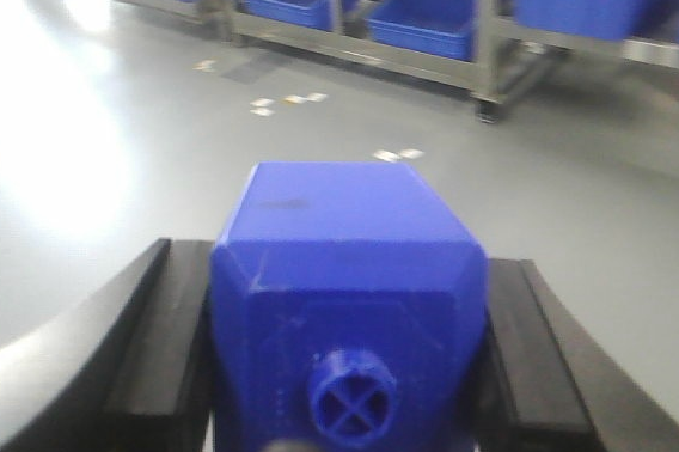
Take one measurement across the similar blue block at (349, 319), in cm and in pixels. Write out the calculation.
True span ≈ 4.2 cm
Opposite edges: (213, 319), (484, 319)
Span in pixels = 484 - 213 = 271 px
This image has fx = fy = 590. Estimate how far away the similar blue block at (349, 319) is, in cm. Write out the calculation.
Depth = focal length × true span / span in pixels = 590 × 4.2 / 271 = 9.1 cm
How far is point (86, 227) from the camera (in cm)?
177.1
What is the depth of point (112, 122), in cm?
230.9
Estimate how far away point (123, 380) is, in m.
0.080
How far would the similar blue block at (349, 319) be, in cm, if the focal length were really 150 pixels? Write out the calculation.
Depth = focal length × true span / span in pixels = 150 × 4.2 / 271 = 2.3 cm
